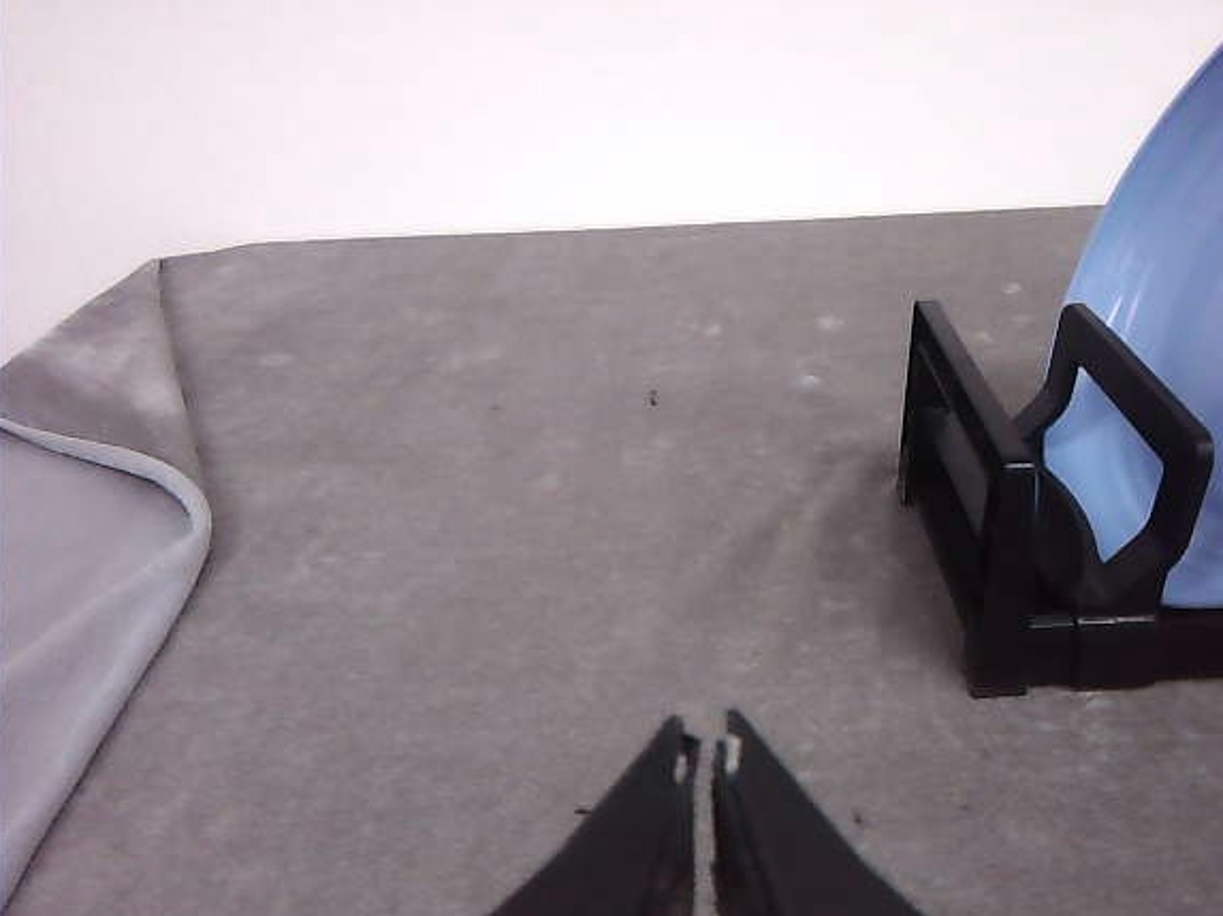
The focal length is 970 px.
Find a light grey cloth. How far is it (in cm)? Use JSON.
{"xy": [551, 492], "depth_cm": 40.3}
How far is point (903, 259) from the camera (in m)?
0.622
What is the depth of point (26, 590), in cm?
35.7
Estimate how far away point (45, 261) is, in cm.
71.7
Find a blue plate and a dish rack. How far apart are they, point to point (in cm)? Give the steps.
Blue plate: pixel (1219, 261), depth ≈ 33.8 cm
Dish rack: pixel (1053, 613), depth ≈ 28.7 cm
Difference in the image plane ≈ 13.9 cm
Depth difference = 33.8 - 28.7 = 5.1 cm
Total distance = √(difference in the image plane² + depth difference²) = √(13.9² + 5.1²) = 14.8 cm
